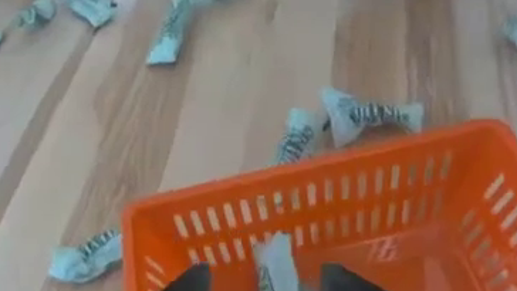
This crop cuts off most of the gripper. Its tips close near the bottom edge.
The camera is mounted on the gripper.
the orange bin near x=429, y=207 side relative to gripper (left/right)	right
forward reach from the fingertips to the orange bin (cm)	9.6
